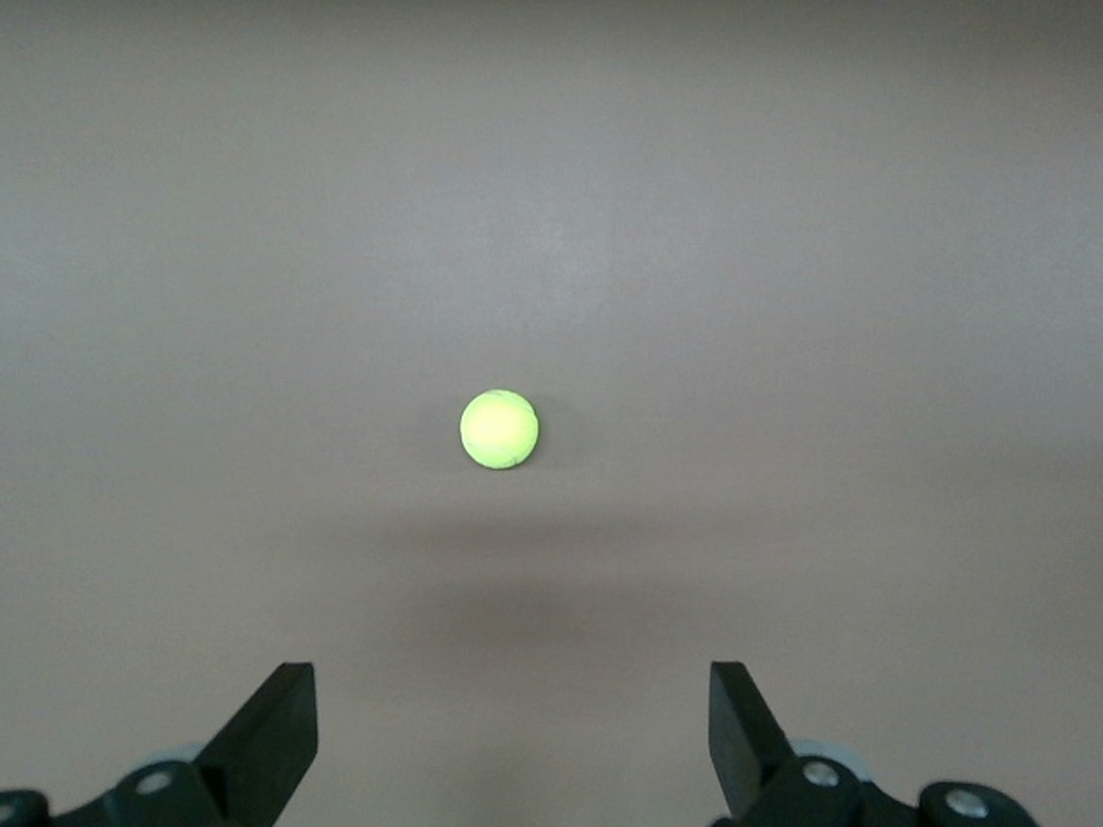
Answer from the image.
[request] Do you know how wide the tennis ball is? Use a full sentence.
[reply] In reality, the tennis ball is 2.5 inches wide.
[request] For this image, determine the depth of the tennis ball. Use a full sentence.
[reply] Along the camera's viewing axis, the tennis ball is 21.7 inches out.
